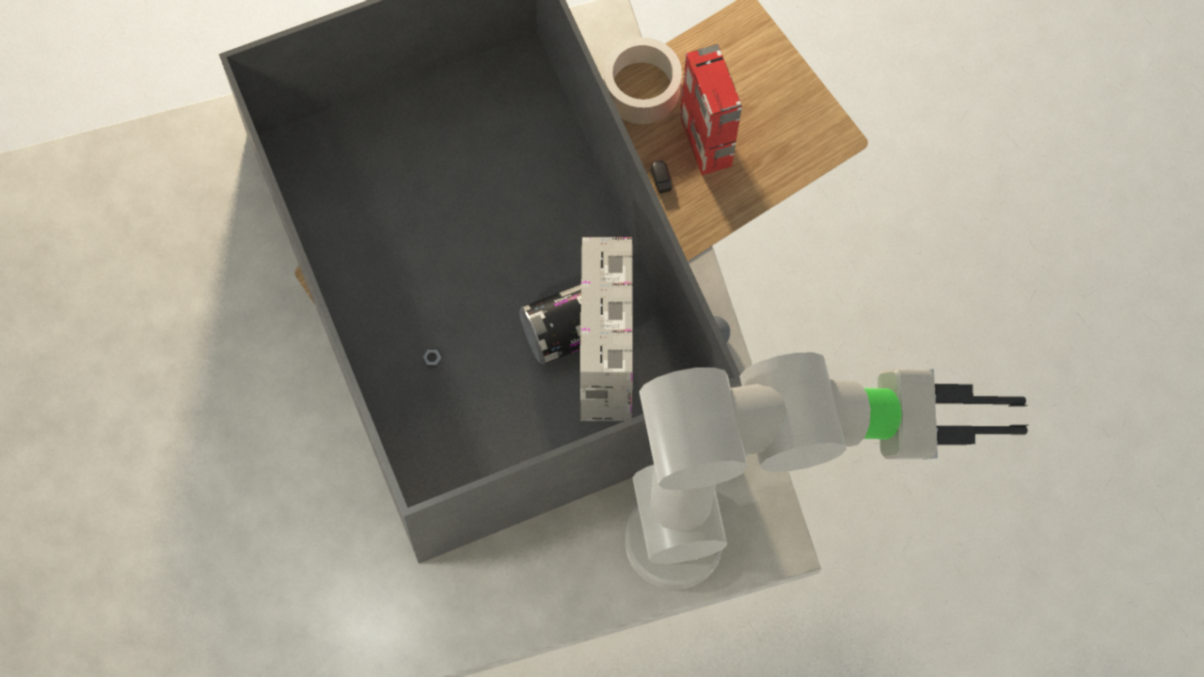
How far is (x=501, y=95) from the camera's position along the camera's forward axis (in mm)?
2638

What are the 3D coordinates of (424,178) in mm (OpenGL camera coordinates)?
(-222, 201, -2598)

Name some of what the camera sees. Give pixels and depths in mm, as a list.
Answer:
- box [709,109]: 2442 mm
- plug [661,177]: 2587 mm

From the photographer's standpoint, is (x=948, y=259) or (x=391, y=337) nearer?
(x=391, y=337)

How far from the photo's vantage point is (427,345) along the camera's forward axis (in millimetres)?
2524

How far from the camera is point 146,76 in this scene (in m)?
3.364

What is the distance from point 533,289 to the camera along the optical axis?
2550 mm

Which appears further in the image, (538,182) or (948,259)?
(948,259)

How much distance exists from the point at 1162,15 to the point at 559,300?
1.446 m

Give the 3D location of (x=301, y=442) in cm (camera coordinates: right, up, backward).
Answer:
(-36.0, -12.4, -248.5)

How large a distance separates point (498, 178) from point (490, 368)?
251mm

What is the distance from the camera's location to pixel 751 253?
327.3cm

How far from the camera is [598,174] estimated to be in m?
2.602

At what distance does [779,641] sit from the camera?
3.067 metres

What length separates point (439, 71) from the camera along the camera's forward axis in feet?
8.687

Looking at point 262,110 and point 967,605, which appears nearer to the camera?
point 262,110

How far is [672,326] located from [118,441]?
2.233 feet

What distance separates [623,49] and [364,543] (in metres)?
0.698
